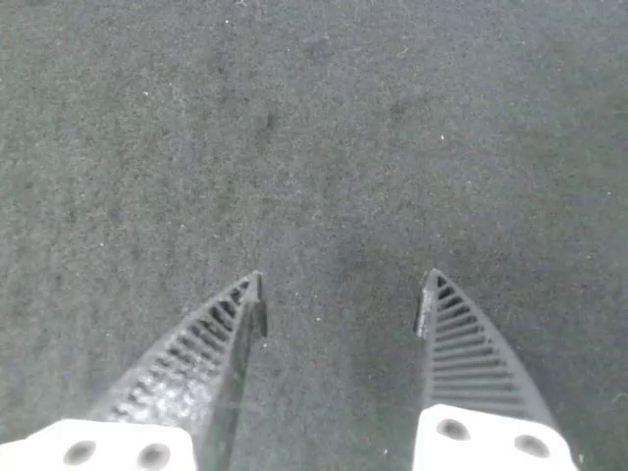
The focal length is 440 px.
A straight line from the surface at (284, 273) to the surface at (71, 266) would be 8.4 cm long.
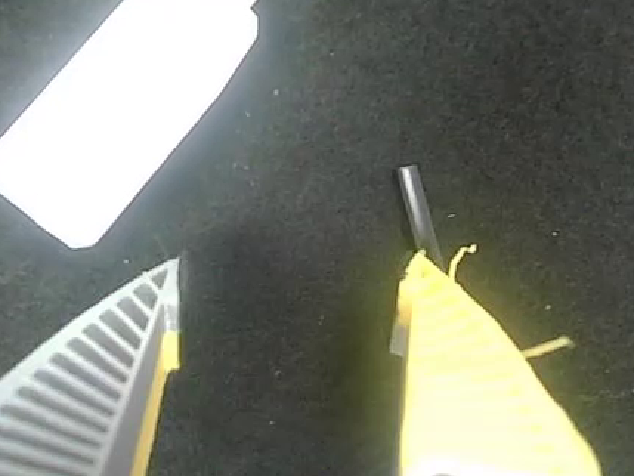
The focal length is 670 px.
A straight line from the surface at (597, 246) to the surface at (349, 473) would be 7.8 cm long.
